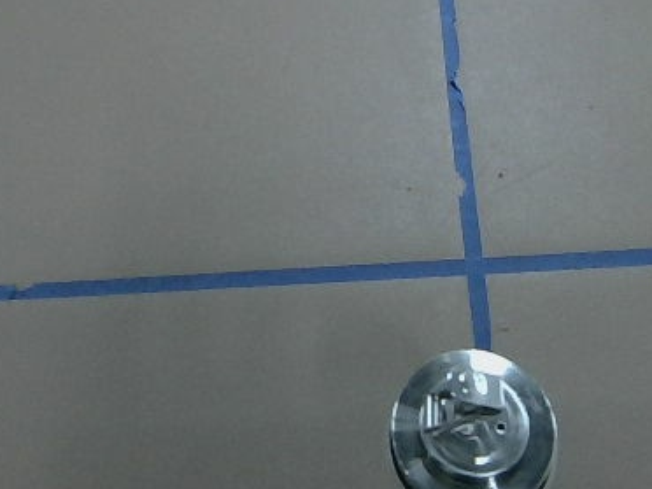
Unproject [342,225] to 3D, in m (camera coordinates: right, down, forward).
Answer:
(0.010, -0.011, 0.474)

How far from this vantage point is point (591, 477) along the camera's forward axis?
404mm

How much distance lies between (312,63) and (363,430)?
0.238 metres

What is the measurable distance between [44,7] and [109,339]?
0.845 feet

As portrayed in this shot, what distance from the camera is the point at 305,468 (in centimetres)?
41.8

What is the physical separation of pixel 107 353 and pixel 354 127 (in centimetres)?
19.9

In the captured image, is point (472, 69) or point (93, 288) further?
point (472, 69)

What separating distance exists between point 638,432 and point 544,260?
0.333ft

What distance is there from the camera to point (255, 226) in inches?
18.85

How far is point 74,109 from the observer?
20.72 inches

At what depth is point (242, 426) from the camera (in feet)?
1.410

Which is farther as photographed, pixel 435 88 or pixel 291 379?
pixel 435 88

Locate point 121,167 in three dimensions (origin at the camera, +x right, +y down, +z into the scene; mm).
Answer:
(-128, -48, 505)

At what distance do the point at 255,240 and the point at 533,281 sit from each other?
6.29 inches

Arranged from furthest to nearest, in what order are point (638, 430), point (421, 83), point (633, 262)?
point (421, 83)
point (633, 262)
point (638, 430)

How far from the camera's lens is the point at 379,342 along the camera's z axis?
0.442 m

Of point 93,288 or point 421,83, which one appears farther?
point 421,83

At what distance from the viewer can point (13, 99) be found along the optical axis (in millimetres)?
535

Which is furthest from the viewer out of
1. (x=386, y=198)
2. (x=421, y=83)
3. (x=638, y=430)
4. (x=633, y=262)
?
(x=421, y=83)

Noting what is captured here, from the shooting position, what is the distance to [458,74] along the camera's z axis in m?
0.511

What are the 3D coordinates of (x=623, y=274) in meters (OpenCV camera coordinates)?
(0.163, 0.016, 0.446)

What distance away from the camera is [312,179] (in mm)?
489

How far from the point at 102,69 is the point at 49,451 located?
249 millimetres
